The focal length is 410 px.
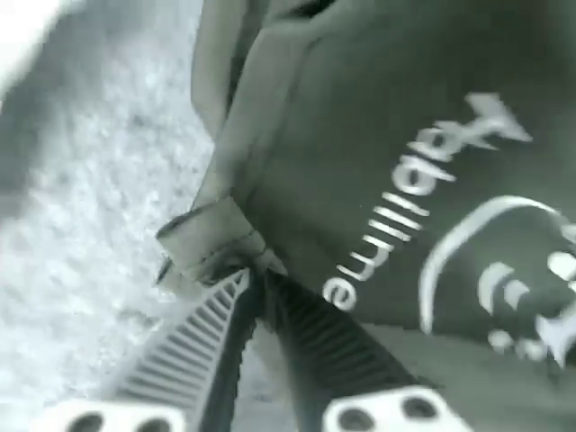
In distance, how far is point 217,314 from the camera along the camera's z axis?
105 millimetres

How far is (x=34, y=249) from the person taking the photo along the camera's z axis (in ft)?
0.566

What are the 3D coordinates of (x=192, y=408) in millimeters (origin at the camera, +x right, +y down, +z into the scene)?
(-16, 37, 78)

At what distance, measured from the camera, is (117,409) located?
73 mm

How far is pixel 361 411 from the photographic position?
0.241 feet

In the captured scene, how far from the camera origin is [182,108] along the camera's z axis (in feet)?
0.493

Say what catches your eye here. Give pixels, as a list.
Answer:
- olive shirt [378,135]

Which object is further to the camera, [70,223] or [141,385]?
[70,223]

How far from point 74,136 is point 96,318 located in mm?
84

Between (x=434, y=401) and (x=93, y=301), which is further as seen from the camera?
(x=93, y=301)

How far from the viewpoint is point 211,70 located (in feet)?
0.461

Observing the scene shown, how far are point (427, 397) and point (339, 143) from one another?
0.271 feet

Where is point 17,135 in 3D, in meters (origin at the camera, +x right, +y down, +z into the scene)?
(-0.096, -0.029, 0.152)

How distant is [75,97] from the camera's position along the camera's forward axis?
0.481ft

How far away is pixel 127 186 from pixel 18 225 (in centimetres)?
4.9

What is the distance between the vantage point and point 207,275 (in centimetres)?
13.8

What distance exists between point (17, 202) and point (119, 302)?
0.059 meters

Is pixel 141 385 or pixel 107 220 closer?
pixel 141 385
